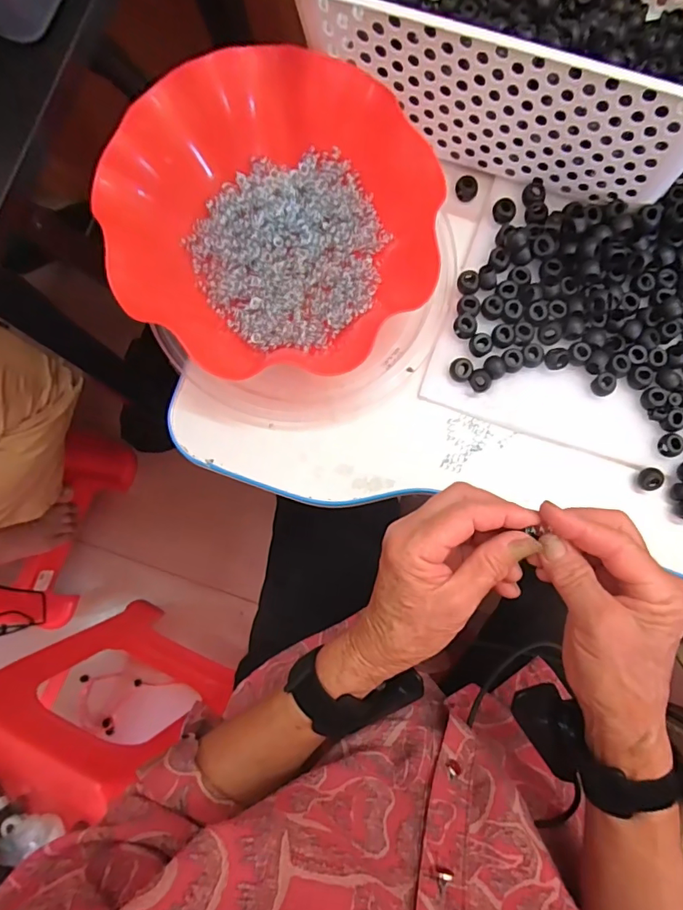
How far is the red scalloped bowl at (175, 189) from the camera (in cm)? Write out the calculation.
Edge pixels: (91, 200), (445, 200)
Physical size ≈ 25.7 cm
Size in pixels = 445 - 91 = 354 px
Focal length ≈ 480 px
Depth = focal length × physical size / size in pixels = 480 × 25.7 / 354 = 34.8 cm
